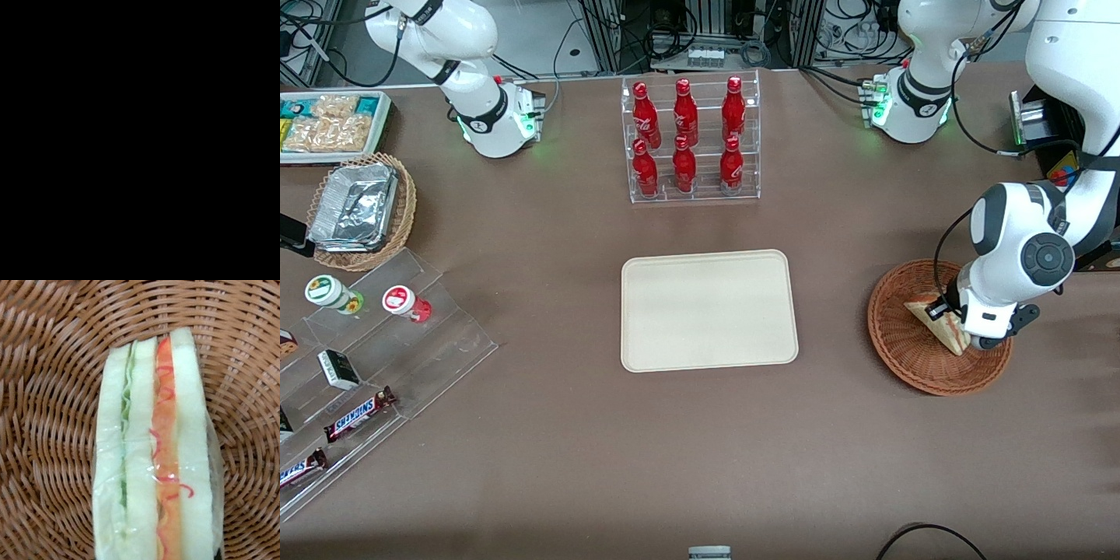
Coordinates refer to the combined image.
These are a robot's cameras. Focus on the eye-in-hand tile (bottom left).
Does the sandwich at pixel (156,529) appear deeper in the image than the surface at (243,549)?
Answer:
no
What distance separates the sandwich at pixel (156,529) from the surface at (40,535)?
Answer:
13.2 cm
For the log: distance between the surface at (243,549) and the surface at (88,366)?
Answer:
15.0 cm
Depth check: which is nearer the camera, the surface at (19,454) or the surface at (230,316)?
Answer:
the surface at (230,316)
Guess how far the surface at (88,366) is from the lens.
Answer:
21.1 cm
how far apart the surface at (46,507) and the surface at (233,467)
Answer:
12.7 cm
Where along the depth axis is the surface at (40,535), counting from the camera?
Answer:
23.3 cm
